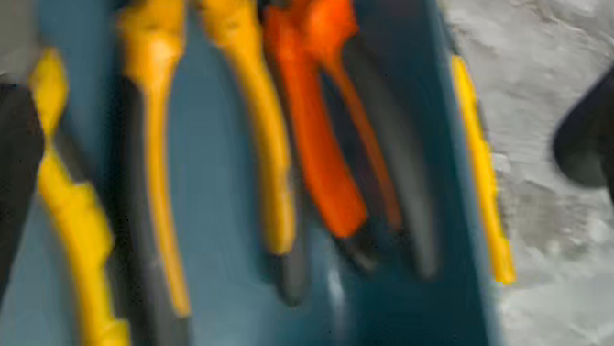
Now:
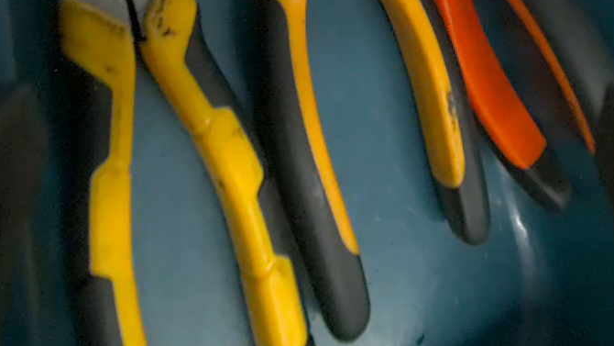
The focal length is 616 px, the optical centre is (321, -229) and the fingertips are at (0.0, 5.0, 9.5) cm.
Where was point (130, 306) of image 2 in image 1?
out of view
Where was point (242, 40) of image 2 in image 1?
[105, 121]
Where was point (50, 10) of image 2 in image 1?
out of view
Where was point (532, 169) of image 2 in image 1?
[351, 238]
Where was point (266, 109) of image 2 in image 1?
[119, 185]
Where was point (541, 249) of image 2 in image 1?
[352, 308]
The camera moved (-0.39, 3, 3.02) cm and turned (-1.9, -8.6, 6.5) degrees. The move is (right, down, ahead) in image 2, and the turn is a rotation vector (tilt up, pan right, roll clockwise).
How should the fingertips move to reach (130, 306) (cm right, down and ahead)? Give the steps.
In image 1: out of view, so can't triangulate
Estimated depth ≈ 13.5 cm
Right of the camera ≈ -4.2 cm
Down from the camera ≈ 11.0 cm
From the fingertips = (right, down, depth) − fingertips = (-4.2, 11.0, 13.5) − (0.0, 5.0, 9.5) = (-4.2, 6.0, 4.0) cm
Between the fingers? no
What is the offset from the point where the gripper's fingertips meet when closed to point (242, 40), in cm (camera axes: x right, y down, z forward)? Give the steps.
In image 1: (105, 121)
Lens distortion: small, but non-square pixels can throw off triangulation
Estimated depth ≈ 18.2 cm
Right of the camera ≈ -2.3 cm
Down from the camera ≈ 7.5 cm
From the fingertips = (right, down, depth) − fingertips = (-2.3, 7.5, 18.2) − (0.0, 5.0, 9.5) = (-2.3, 2.5, 8.7) cm
Between the fingers? no
